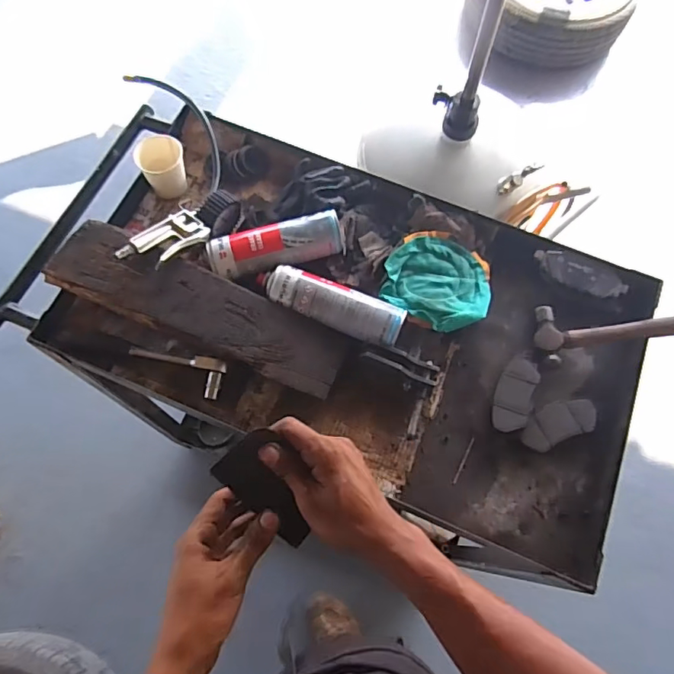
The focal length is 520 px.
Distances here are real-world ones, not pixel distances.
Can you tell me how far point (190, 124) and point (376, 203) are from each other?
34.5 centimetres

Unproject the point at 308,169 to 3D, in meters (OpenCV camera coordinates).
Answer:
(-0.047, -0.273, 0.847)

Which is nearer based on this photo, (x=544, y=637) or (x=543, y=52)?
(x=544, y=637)

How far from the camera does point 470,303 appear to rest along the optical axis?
0.76 metres

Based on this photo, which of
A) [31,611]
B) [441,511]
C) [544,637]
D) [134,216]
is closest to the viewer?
[544,637]

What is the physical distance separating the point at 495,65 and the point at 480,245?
1.57 metres

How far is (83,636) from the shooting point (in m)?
1.37

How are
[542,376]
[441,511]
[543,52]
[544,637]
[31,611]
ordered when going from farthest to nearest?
[543,52] → [31,611] → [542,376] → [441,511] → [544,637]

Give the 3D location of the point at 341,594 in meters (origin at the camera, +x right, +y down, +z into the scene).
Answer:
(0.013, 0.665, 1.344)

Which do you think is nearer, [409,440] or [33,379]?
[409,440]

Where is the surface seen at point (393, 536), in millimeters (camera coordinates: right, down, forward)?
(48, 170, 443)

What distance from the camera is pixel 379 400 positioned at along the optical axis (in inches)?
28.78

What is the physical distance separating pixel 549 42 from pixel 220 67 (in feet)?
4.25

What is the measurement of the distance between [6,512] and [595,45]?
8.299 ft

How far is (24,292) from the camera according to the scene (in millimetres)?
789

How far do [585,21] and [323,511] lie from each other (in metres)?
2.15

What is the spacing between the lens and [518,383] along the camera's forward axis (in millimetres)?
737

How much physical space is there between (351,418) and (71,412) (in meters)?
1.04

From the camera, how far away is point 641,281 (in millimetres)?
763

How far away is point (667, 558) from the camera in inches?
69.20

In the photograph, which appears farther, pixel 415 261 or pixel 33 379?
pixel 33 379

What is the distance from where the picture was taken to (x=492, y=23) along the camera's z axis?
2.630 feet

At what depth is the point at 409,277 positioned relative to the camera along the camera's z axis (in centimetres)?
78.3
